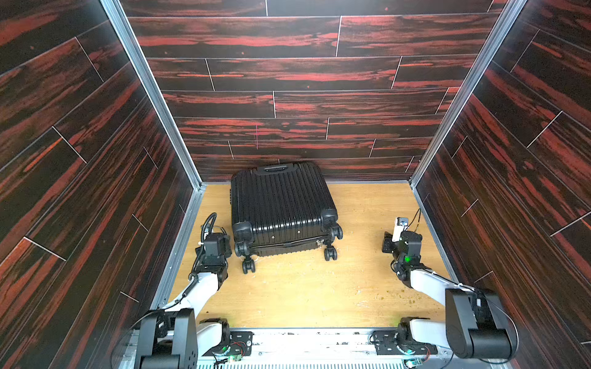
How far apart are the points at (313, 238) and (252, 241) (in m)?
0.226
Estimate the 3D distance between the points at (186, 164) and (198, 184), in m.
0.149
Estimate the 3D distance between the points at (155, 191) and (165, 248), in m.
0.254
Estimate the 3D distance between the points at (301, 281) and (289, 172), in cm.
45.3
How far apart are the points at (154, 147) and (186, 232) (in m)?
0.395
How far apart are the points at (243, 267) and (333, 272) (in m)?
0.360
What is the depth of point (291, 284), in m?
0.880
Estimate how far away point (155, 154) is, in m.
0.913
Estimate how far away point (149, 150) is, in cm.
86.9
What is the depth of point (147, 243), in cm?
84.7
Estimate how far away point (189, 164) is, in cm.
113.0
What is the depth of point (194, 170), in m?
1.186
